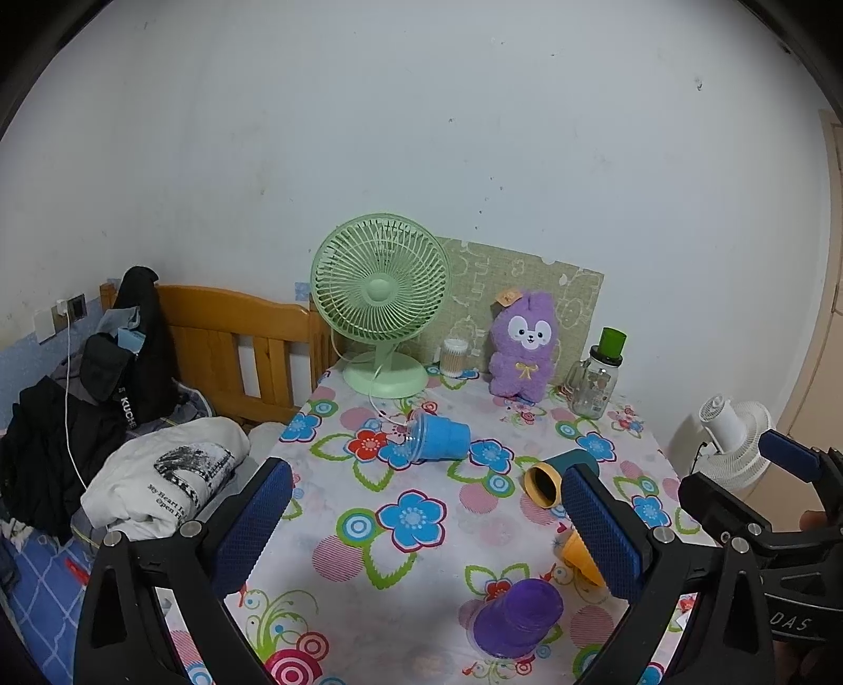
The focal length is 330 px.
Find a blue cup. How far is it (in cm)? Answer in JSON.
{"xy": [434, 438], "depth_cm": 43.0}
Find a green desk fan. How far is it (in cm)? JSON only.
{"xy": [379, 274], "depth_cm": 45.8}
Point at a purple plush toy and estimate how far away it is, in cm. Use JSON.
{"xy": [525, 326], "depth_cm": 62.2}
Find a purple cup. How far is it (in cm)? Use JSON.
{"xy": [510, 626], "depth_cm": 18.7}
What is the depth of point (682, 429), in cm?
76.7
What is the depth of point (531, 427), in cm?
56.7
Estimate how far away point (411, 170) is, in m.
0.571
